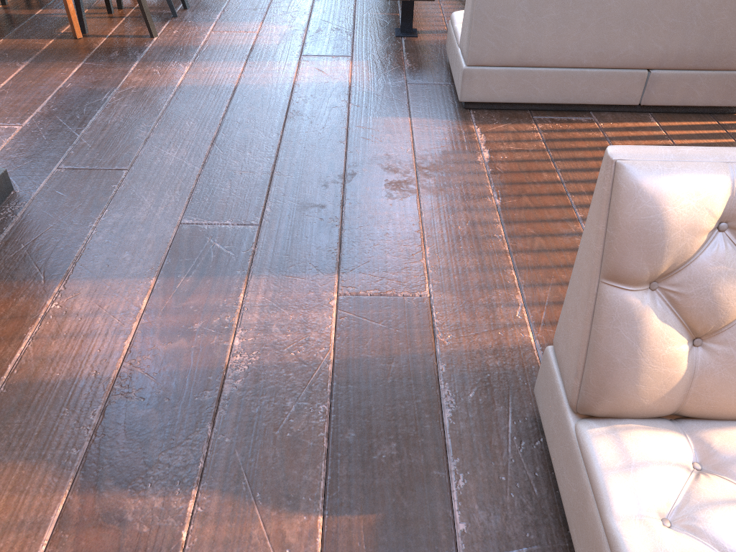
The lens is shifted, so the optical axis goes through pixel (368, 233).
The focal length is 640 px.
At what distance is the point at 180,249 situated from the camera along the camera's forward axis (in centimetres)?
239

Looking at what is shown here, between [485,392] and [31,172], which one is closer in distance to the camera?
[485,392]

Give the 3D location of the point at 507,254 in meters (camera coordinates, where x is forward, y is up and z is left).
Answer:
(2.40, -0.08, -0.53)

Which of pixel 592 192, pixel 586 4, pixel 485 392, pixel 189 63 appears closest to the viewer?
pixel 485 392

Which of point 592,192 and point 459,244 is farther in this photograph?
point 592,192

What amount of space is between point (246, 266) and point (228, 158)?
0.80 metres

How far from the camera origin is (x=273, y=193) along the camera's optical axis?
271 centimetres

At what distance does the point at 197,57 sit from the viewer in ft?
12.8

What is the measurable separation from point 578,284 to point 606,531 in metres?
0.51

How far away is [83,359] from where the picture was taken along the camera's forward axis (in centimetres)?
194

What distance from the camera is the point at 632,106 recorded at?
337 cm

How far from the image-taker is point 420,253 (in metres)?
2.40

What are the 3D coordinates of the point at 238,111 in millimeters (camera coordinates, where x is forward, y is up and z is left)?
(3328, 639, 675)

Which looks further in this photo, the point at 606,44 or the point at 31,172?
the point at 606,44

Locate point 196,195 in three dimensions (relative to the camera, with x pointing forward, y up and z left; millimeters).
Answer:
(2685, 160, 724)

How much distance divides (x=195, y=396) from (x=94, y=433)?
0.28 m

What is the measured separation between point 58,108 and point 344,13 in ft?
7.15

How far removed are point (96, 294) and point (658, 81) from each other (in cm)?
283

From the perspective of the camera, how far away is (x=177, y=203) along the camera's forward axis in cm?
263

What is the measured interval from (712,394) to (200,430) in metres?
1.28

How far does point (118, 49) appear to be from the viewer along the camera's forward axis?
13.1 ft

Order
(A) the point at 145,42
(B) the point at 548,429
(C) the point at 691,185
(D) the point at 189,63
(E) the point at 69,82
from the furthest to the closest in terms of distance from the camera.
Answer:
(A) the point at 145,42
(D) the point at 189,63
(E) the point at 69,82
(B) the point at 548,429
(C) the point at 691,185

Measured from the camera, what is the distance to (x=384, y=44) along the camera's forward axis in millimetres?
4137
